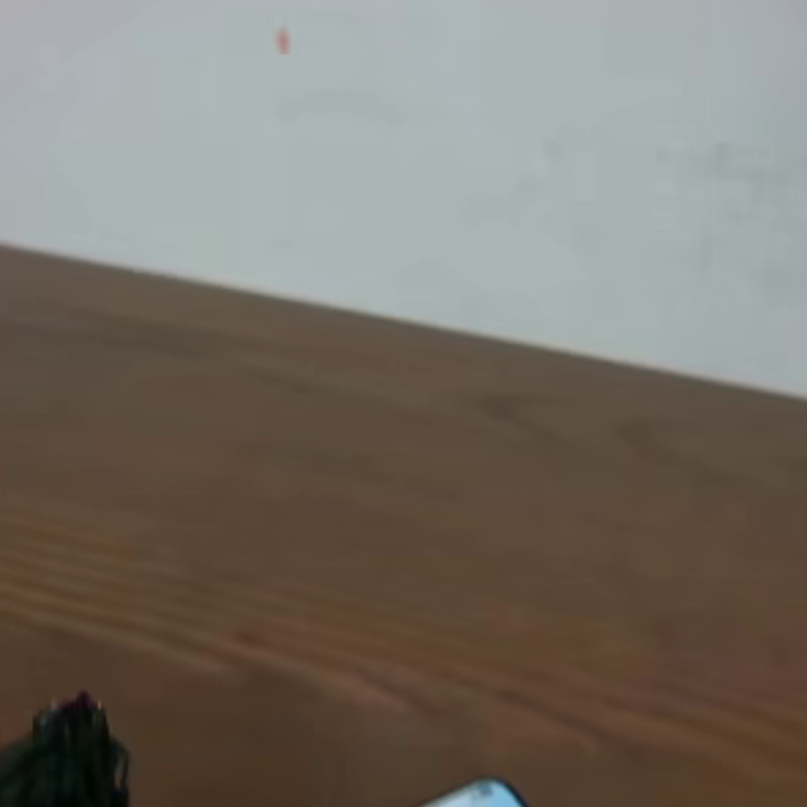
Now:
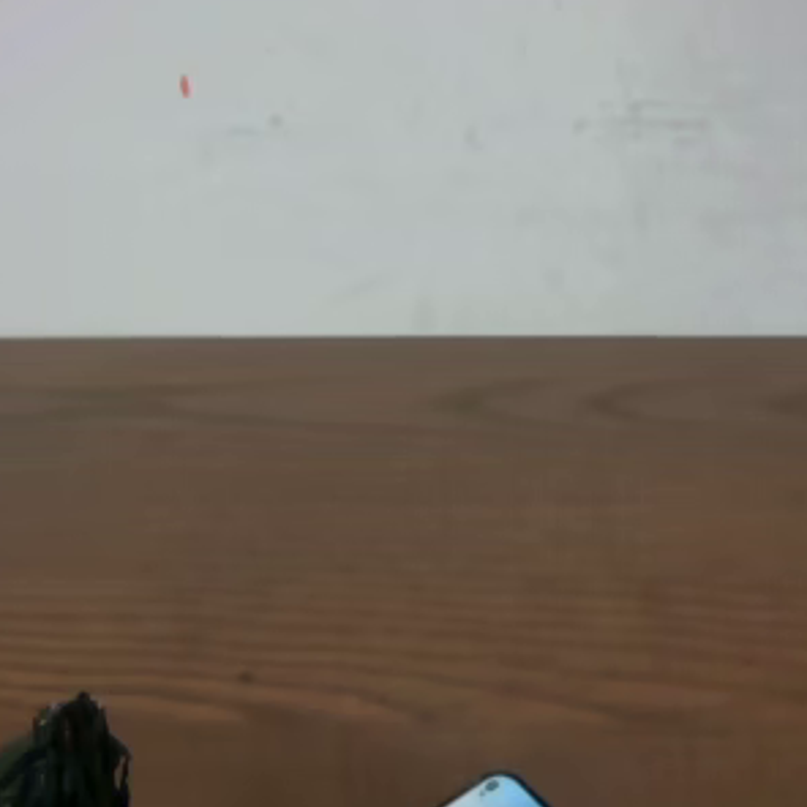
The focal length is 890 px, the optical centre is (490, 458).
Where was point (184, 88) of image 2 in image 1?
[279, 43]
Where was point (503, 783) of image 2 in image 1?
[495, 790]
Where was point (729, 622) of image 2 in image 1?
[731, 673]
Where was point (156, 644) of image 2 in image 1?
[167, 588]
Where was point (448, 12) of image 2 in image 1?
[557, 24]
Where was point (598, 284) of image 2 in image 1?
[647, 317]
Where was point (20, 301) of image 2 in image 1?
[75, 222]
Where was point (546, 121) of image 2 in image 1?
[630, 149]
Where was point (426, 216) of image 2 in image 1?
[493, 218]
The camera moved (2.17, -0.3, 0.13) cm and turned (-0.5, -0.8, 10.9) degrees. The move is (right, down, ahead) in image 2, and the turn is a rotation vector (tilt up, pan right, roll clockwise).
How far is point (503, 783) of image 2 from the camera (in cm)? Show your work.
Same point in image 1: (495, 790)
Lens distortion: small
Without the rotation = (495, 790) rotated by (0.5, 0.8, -10.9) degrees = (569, 773)
Shift in x = 569 − 503 = 66 px
Pixels from centre = 569 − 490 = 79 px
Depth = (focal length × move right − pixels from centre × move ahead) ÷ shift = (890 × 2.17 − 79 × 0.13) ÷ 66 = (1931.3 − 10.27) ÷ 66 = 1921.03 ÷ 66 = 29.1 cm
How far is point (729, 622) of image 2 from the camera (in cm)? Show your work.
Same point in image 1: (731, 673)
Lens distortion: small
Without the rotation = (731, 673) rotated by (0.5, 0.8, -10.9) degrees = (780, 615)
Shift in x = 780 − 729 = 51 px
Pixels from centre = 780 − 490 = 290 px
Depth = (focal length × move right − pixels from centre × move ahead) ÷ shift = (890 × 2.17 − 290 × 0.13) ÷ 51 = (1931.3 − 37.7) ÷ 51 = 1893.6 ÷ 51 = 37.1 cm
